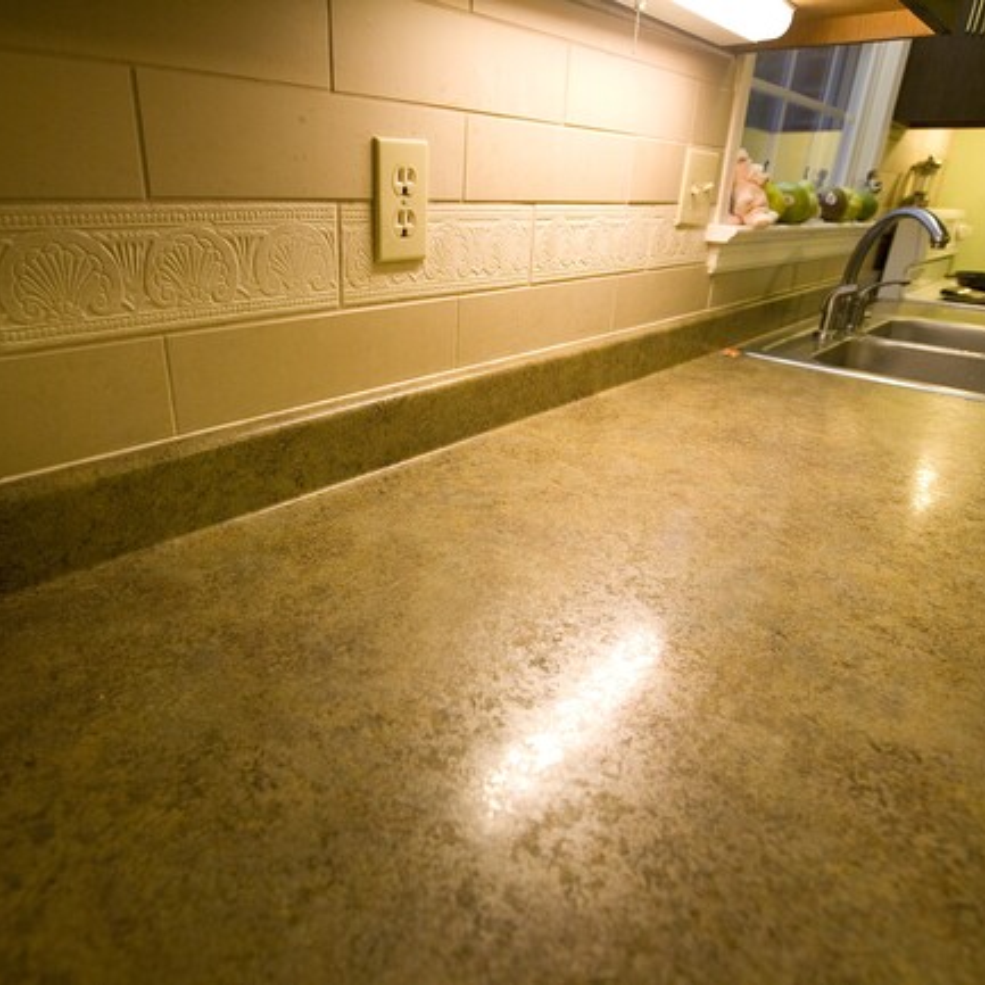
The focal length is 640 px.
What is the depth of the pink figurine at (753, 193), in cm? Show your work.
Endpoints: (744, 148), (739, 225)
Actual span ≈ 14.3 cm
Span in pixels = √((744 − 739)² + (225 − 148)²) = 77 px
Depth = focal length × actual span / span in pixels = 640 × 14.3 / 77 = 118.9 cm
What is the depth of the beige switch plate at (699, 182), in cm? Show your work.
Endpoints: (705, 147), (692, 229)
Actual span ≈ 14.0 cm
Span in pixels = √((705 − 692)² + (229 − 147)²) = 83 px
Depth = focal length × actual span / span in pixels = 640 × 14.0 / 83 = 108.0 cm
